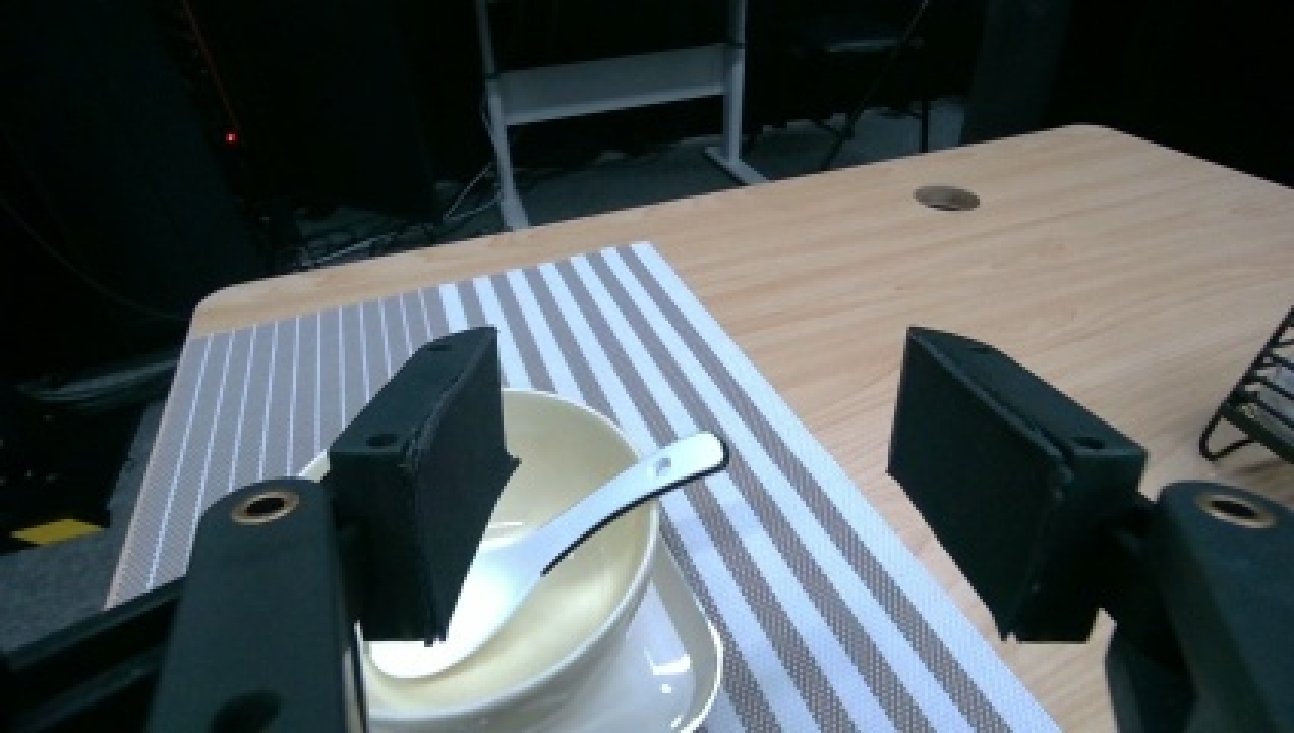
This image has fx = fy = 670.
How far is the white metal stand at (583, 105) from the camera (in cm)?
206.2
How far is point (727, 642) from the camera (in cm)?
23.8
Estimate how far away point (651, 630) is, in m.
0.240
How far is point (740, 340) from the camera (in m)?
0.383
